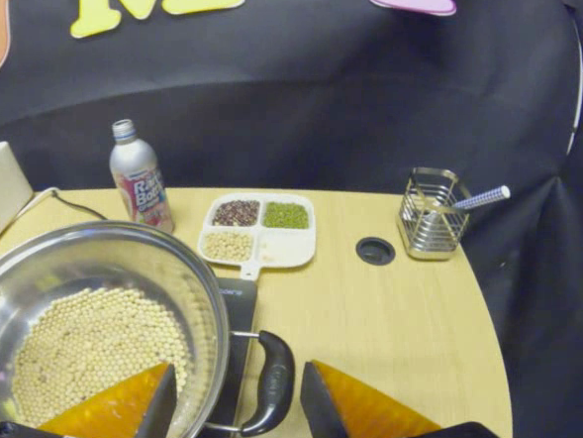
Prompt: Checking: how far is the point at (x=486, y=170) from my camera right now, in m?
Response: 0.608

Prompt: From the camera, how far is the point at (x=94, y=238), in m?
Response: 0.247

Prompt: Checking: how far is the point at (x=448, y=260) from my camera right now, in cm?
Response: 41.5

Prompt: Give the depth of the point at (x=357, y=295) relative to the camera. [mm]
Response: 366

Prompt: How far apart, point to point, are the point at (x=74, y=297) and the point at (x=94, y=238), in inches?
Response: 3.0

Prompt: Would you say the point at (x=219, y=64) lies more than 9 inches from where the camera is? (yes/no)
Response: Yes

